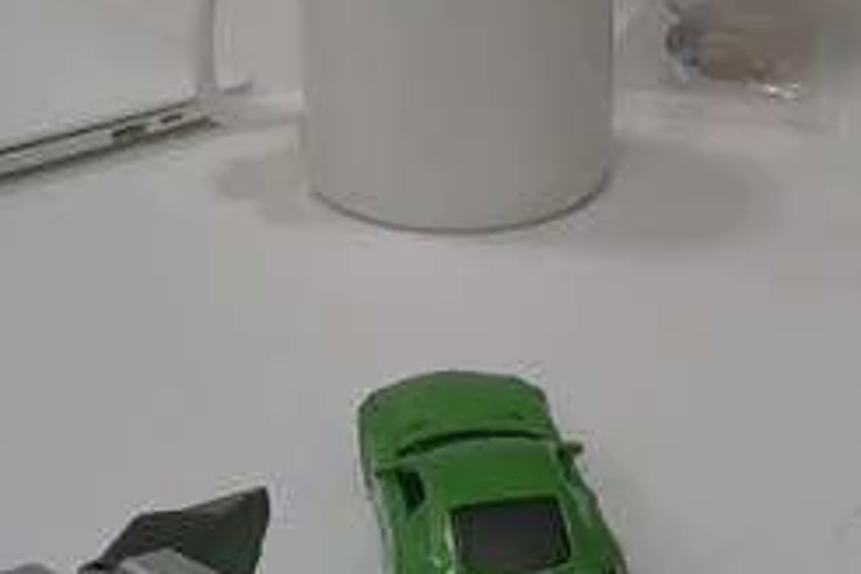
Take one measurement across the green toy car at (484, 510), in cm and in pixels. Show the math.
Actual size ≈ 3.6 cm
Edge pixels: (379, 530), (593, 490)
Size in pixels = √((593 − 379)² + (530 − 490)²) = 218 px
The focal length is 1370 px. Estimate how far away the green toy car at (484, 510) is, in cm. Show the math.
Distance = focal length × actual size ÷ size in pixels = 1370 × 3.6 ÷ 218 = 22.6 cm
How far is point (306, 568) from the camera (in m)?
0.246
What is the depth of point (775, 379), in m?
0.311
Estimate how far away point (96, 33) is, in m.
0.494
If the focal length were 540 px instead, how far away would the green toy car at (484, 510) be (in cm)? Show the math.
Distance = focal length × actual size ÷ size in pixels = 540 × 3.6 ÷ 218 = 8.9 cm
